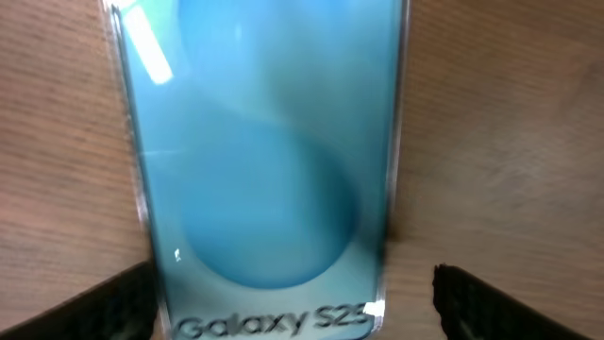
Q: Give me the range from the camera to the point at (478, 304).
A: Maybe 76 millimetres.
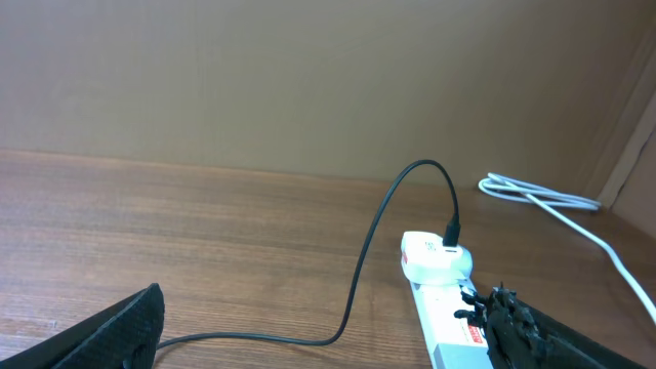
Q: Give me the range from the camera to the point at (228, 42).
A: Maybe 541 millimetres.
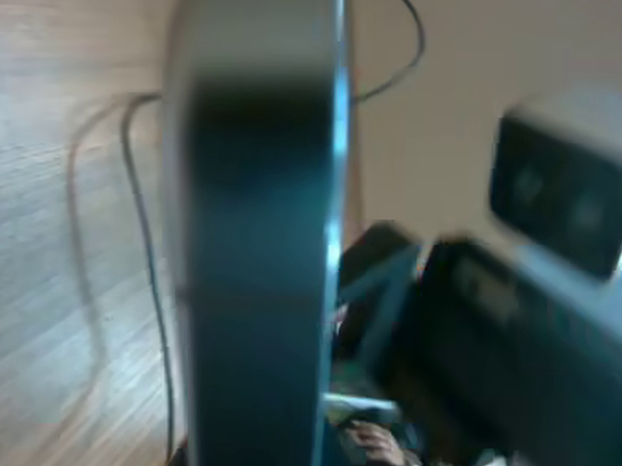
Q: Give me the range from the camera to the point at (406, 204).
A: Maybe 920 millimetres.
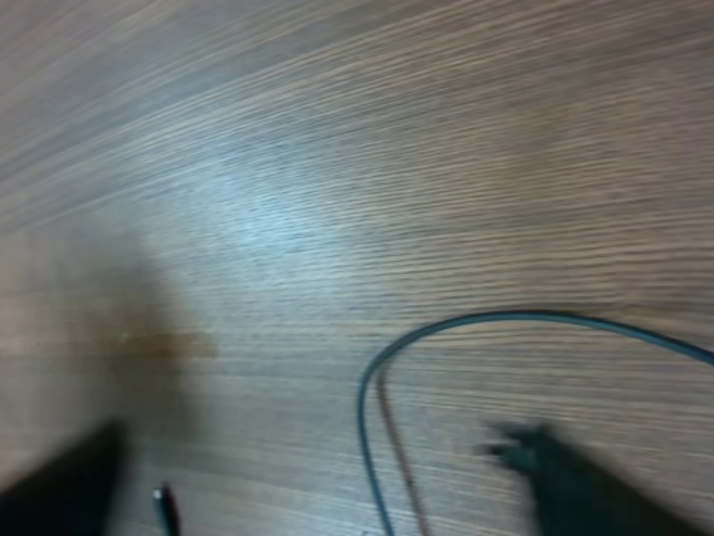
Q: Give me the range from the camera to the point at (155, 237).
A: Maybe 304 millimetres.
